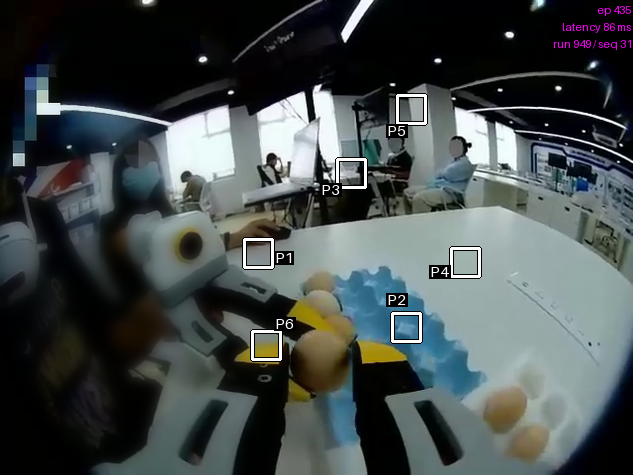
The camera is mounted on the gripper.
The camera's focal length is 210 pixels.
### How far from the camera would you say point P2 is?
0.19 meters.

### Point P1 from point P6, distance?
0.43 meters.

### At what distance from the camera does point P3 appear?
2.36 meters.

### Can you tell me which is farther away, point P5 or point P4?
Point P5.

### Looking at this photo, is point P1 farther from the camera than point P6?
Yes.

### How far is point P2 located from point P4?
0.27 meters.

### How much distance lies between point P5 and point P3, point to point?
2.79 meters.

